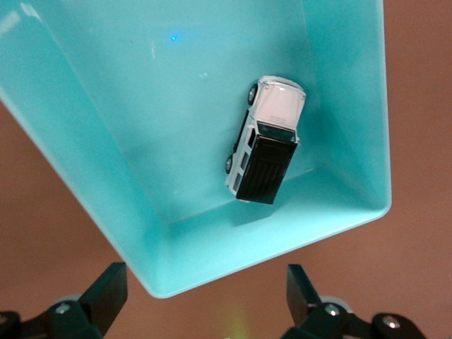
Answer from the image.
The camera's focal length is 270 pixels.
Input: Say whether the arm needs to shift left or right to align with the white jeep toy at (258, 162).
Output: right
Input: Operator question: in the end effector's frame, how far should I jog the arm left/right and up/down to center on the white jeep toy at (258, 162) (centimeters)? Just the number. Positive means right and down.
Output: [4.2, -5.5]
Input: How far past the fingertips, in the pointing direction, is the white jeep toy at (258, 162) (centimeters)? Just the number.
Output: 11.1
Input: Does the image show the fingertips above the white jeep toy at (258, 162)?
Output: no
